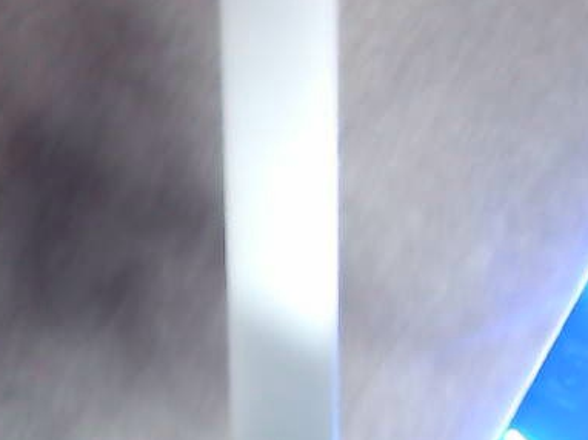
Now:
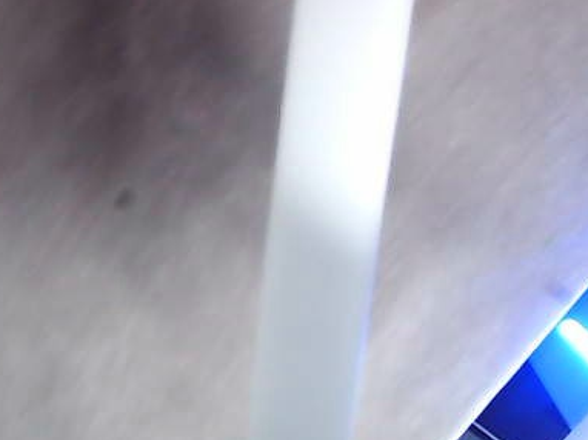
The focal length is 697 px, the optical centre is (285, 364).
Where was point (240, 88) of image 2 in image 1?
[72, 350]
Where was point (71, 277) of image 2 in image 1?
out of view
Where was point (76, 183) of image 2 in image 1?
out of view
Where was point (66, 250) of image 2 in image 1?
out of view
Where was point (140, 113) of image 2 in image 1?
out of view
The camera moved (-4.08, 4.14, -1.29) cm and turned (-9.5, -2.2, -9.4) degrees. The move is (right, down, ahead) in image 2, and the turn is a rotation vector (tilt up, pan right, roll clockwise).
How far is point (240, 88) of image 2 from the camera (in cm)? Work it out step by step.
Match in image 1: (72, 350)
Lens distortion: small
With the camera's turn undone = (72, 350) rotated by (9.5, 2.2, 9.4) degrees = (111, 201)
Disparity in x = 111 - 240 = -129 px
Pixels from centre = 111 - 285 = -174 px
Depth = (focal length · move right - pixels from centre · move ahead) / disparity = (697 · (-4.08) - (-174) · (-1.29)) / (-129) = (-2843.76 - 224.46) / (-129) = -3068.22 / (-129) = 23.8 cm
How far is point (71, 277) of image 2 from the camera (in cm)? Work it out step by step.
Match in image 1: out of view, so can't triangulate
Depth by eye ≈ 26.0 cm
